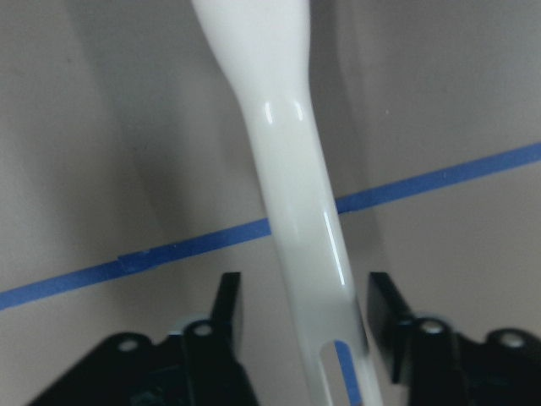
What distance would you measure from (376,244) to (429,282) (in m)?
0.041

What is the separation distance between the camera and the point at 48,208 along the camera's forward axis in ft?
0.645

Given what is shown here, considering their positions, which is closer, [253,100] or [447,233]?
[253,100]

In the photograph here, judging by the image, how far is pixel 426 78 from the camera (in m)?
0.187

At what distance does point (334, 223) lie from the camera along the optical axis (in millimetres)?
138

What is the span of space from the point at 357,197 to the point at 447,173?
0.047 meters

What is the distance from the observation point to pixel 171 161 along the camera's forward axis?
0.193 meters

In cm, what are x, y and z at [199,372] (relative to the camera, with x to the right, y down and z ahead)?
(-1.8, 3.9, 9.1)

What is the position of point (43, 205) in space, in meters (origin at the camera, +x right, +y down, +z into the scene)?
(-0.116, 0.002, 0.196)

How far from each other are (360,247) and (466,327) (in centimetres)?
8.7

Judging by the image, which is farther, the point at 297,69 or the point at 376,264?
the point at 376,264

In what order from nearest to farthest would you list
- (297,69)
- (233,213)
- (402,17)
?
(297,69)
(402,17)
(233,213)

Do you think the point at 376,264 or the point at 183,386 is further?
the point at 376,264

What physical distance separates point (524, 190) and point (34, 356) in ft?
0.937

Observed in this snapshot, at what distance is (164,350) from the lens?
100 millimetres

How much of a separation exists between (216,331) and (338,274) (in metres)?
0.051

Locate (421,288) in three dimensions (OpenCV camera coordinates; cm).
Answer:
(8.2, 4.9, 22.4)

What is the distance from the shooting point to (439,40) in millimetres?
182

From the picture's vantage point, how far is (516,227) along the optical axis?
8.48 inches

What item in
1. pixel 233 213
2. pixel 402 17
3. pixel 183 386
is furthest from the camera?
pixel 233 213

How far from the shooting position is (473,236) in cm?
21.5

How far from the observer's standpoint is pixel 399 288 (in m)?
0.223

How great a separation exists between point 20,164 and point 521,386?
0.213 m
